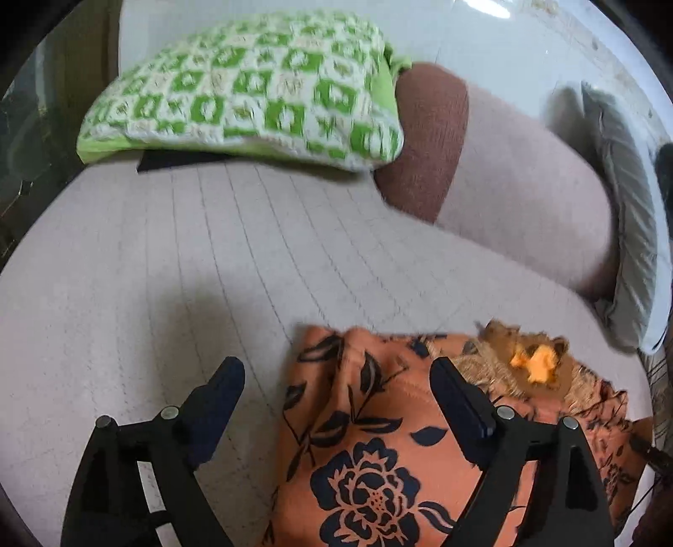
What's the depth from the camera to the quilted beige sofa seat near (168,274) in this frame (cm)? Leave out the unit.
18.8
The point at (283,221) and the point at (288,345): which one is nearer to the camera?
point at (288,345)
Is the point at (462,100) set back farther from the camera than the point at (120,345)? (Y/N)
Y
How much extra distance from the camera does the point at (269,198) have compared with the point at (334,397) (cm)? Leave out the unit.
14.2
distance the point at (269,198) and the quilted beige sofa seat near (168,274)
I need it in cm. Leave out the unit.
13.8
